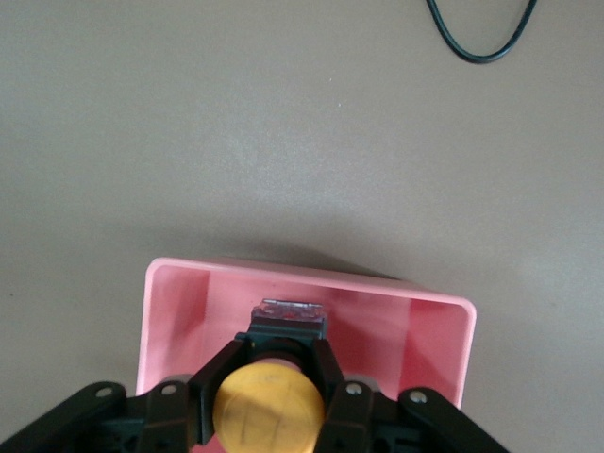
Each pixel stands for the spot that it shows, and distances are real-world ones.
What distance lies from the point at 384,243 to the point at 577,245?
118 millimetres

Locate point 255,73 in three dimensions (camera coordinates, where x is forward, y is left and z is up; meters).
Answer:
(0.223, 0.030, 0.095)

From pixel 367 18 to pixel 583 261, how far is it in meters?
0.199

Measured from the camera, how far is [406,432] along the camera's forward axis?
0.331ft

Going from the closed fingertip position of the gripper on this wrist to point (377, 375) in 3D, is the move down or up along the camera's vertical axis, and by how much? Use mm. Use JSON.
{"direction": "down", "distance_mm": 33}

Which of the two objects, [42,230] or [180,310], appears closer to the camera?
[180,310]

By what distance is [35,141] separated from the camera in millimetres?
229

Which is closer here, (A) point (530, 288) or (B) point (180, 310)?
(B) point (180, 310)

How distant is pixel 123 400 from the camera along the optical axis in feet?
0.348

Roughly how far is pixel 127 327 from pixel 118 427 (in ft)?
0.485

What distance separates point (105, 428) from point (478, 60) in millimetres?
250

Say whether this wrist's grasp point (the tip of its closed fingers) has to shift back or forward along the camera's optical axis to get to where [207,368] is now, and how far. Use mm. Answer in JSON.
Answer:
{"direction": "back", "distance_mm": 34}

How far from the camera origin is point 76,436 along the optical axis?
0.307 ft

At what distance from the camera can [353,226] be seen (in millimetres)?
226

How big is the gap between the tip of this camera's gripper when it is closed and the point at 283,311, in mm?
25

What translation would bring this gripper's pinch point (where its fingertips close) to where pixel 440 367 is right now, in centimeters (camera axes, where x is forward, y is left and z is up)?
(1.7, -7.8, -1.0)

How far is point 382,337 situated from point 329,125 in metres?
0.136

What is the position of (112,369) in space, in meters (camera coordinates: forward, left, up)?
(0.235, 0.124, -0.092)

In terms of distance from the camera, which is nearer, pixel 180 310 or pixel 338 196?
pixel 180 310

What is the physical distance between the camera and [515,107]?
0.219m

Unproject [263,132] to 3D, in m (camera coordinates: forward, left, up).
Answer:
(0.225, 0.025, 0.059)

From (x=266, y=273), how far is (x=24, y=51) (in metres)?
0.215

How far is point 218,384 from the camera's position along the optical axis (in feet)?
0.407

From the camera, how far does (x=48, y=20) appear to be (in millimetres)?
225

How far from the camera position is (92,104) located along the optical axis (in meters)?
0.227
